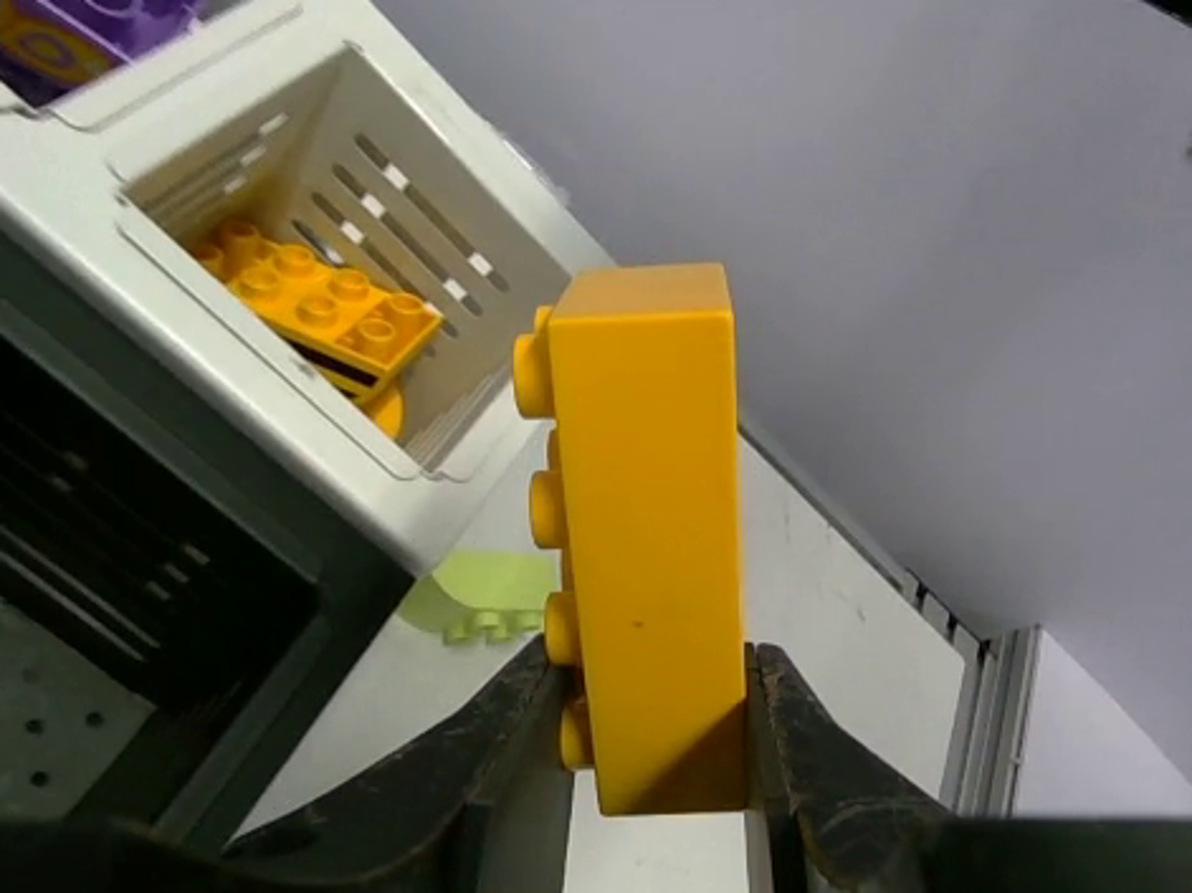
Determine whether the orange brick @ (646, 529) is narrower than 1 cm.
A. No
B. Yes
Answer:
A. No
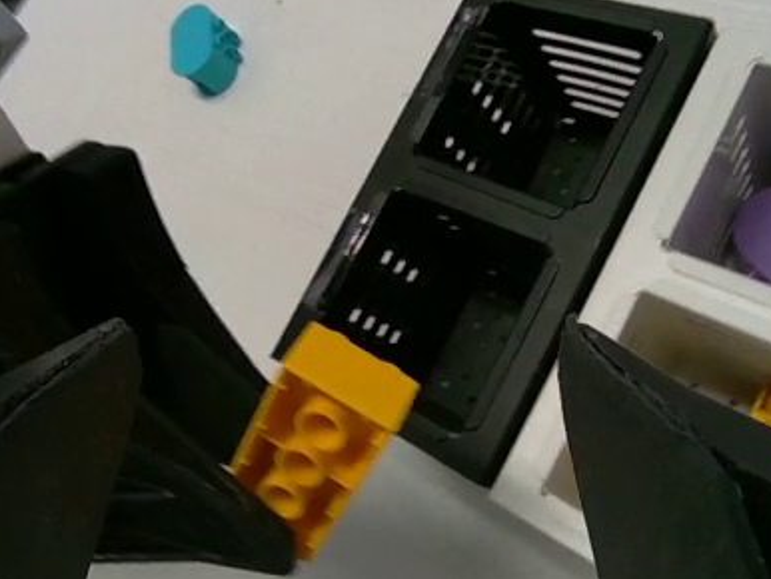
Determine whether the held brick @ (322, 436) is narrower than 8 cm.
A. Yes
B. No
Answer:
A. Yes
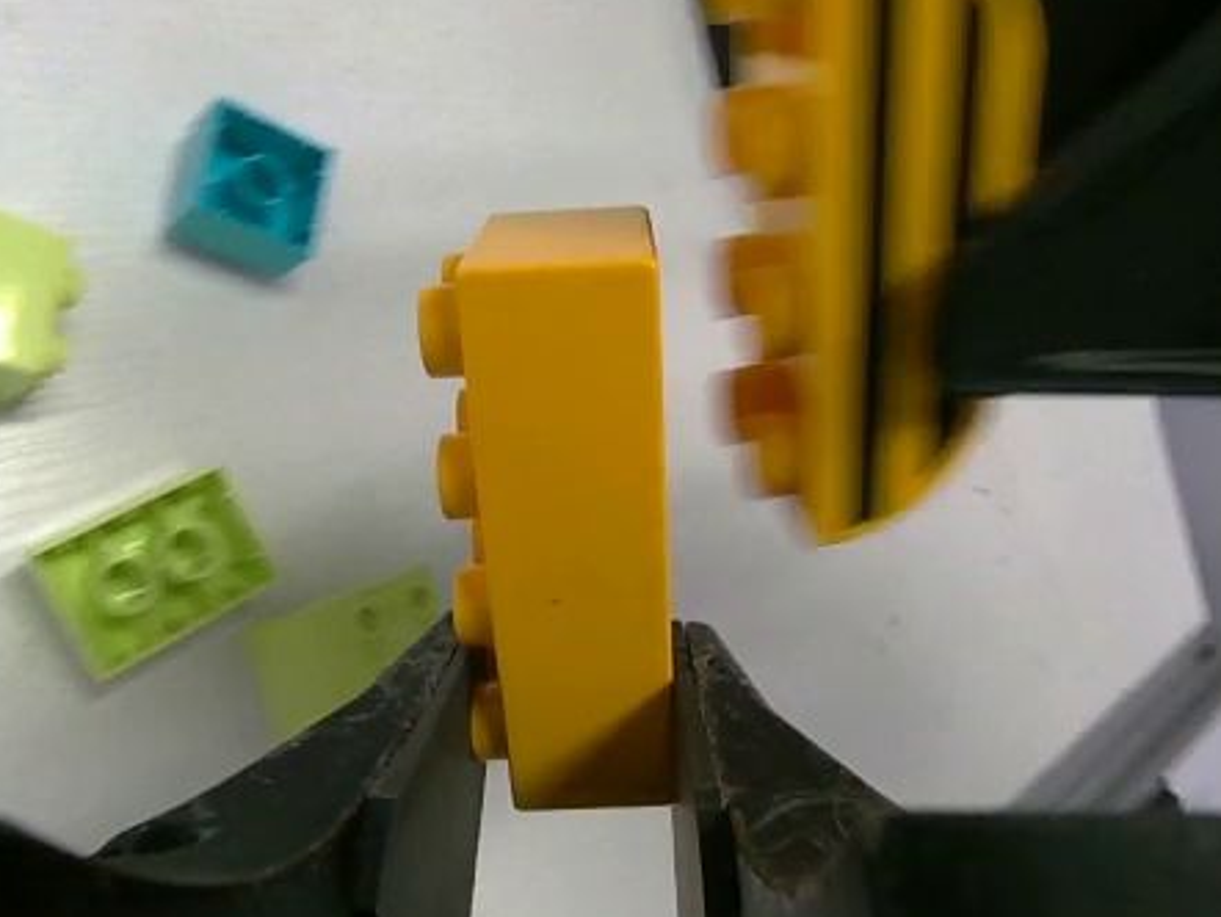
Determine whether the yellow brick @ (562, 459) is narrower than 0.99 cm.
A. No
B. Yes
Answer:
A. No
